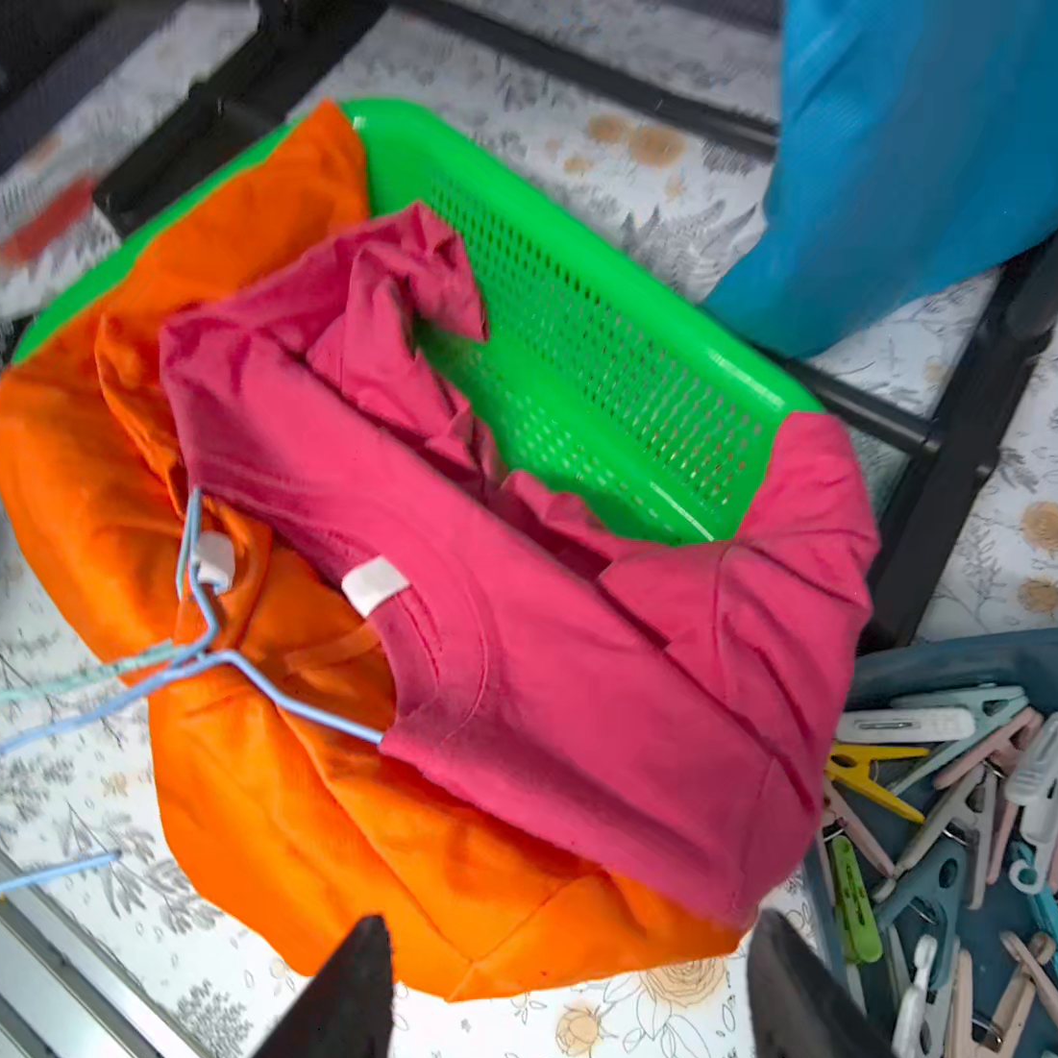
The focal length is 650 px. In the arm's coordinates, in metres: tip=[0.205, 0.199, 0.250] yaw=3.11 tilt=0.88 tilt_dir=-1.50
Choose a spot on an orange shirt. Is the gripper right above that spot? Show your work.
Orange shirt: pixel (282, 820)
Where the gripper would land: (608, 917)
Offset right in the image ≈ -0.111 m
Offset up in the image ≈ 0.026 m
Image right, in the arm's axes = (cos(yaw), sin(yaw)) = (cos(3.11), sin(3.11)) = (-1.000, 0.032)
Image up, in the arm's axes = (-sin(yaw), cos(yaw)) = (-0.032, -1.000)
Move = offset right × image right + offset up × image up = -0.111 × (-1.000, 0.032) + 0.026 × (-0.032, -1.000) = (0.110, -0.030) m
Target = tip + move = (0.205, 0.199) + (0.110, -0.030) = (0.315, 0.169) m
Length of the move = √(0.110² + (-0.030)²) = 0.114 m
Lined up (within 0.02 m)? 0.114 ≥ 0.02, so no
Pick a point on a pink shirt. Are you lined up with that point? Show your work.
Pink shirt: pixel (530, 619)
Where the gripper would land: (608, 917)
Offset right in the image ≈ -0.030 m
Offset up in the image ≈ 0.099 m
Image right, in the arm's axes = (cos(yaw), sin(yaw)) = (cos(3.11), sin(3.11)) = (-1.000, 0.032)
Image up, in the arm's axes = (-sin(yaw), cos(yaw)) = (-0.032, -1.000)
Move = offset right × image right + offset up × image up = -0.030 × (-1.000, 0.032) + 0.099 × (-0.032, -1.000) = (0.027, -0.100) m
Target = tip + move = (0.205, 0.199) + (0.027, -0.100) = (0.232, 0.099) m
Length of the move = √(0.027² + (-0.100)²) = 0.104 m
Lined up (within 0.02 m)? 0.104 ≥ 0.02, so no
